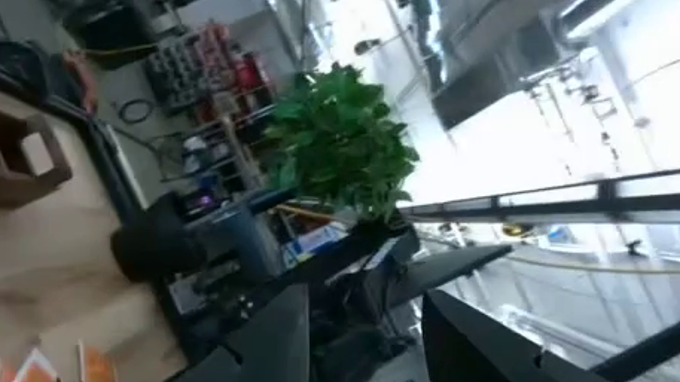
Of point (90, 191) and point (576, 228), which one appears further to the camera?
point (576, 228)

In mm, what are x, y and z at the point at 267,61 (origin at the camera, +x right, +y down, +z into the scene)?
(-655, -1147, 4371)

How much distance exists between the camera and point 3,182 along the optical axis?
1.283 ft

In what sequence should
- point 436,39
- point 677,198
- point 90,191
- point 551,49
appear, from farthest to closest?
point 436,39 > point 551,49 > point 677,198 > point 90,191

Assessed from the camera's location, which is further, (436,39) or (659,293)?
(436,39)

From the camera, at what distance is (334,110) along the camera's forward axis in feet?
2.179

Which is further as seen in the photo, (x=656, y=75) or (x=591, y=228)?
(x=591, y=228)

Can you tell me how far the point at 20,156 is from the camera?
0.466 metres

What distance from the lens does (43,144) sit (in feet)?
1.527

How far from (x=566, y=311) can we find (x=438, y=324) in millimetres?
4033

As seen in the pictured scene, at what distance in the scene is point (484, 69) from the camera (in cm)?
371.9

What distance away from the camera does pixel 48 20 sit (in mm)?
3260

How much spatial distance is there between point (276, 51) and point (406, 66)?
119.7 cm

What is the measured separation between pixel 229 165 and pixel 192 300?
3092 millimetres

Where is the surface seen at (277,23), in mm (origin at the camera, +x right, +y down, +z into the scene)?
(-555, -1474, 4336)

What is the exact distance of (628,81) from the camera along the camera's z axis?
2.796 m

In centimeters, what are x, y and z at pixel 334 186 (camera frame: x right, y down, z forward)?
(-0.9, -0.5, 66.6)

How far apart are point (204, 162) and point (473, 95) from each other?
2.171m

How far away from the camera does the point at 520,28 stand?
332.8 centimetres

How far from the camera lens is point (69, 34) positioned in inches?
139.78

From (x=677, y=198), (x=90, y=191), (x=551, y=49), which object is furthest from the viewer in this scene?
(x=551, y=49)

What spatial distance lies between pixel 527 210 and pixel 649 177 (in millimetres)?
848

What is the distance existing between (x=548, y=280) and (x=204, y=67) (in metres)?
3.321
